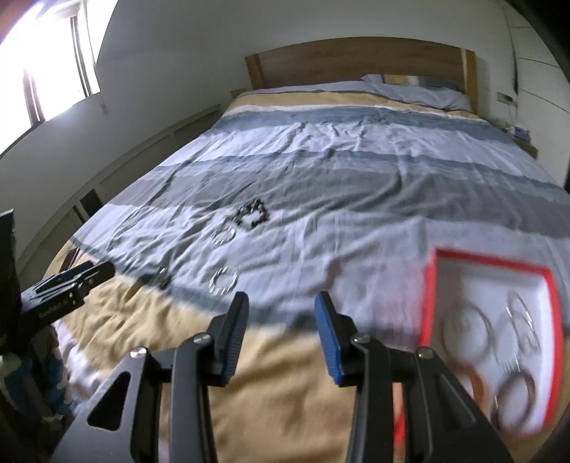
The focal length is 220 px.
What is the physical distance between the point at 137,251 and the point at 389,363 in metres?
0.44

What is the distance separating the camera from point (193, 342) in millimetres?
73

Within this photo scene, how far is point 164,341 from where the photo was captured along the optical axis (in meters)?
0.22

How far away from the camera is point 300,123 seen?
2.613ft

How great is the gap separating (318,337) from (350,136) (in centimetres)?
59.6

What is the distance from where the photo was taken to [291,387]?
162 millimetres

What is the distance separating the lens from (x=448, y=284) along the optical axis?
0.649ft

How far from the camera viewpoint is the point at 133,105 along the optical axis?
1038mm

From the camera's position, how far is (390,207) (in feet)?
1.04

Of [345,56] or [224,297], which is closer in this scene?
[224,297]

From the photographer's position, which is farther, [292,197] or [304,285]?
[292,197]

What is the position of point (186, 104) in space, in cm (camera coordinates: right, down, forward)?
(-80.4, -114.0, 146.3)

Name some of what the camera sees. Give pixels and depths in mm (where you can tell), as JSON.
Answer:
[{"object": "red tray", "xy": [431, 285], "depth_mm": 181}, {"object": "wooden headboard", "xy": [356, 60], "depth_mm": 1104}, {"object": "silver bracelet", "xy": [224, 235]}, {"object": "dark bead bracelet", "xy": [251, 215]}]

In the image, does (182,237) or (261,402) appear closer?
(261,402)

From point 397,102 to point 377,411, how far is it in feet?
4.57

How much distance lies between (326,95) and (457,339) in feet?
4.37

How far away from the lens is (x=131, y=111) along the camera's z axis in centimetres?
104.3

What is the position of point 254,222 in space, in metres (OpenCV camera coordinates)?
(-0.045, -0.029, 0.356)
